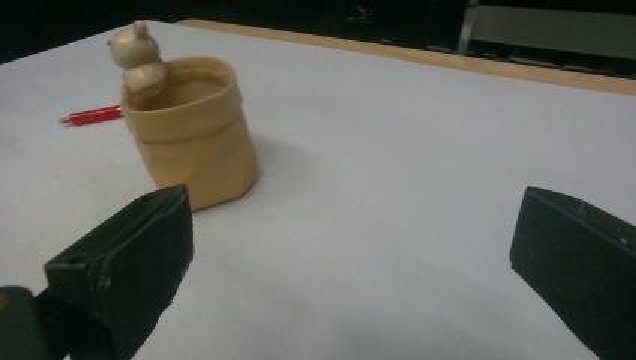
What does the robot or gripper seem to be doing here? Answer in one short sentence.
It seems to be reaching over a table with its jaws open, perhaps to pick something up.
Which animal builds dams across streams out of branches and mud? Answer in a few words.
The beaver.
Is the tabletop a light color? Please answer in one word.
Yes
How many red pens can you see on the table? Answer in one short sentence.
There is one red pen on the table.
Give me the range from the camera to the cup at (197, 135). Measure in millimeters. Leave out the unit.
178
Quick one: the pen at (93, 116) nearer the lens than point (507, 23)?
Yes
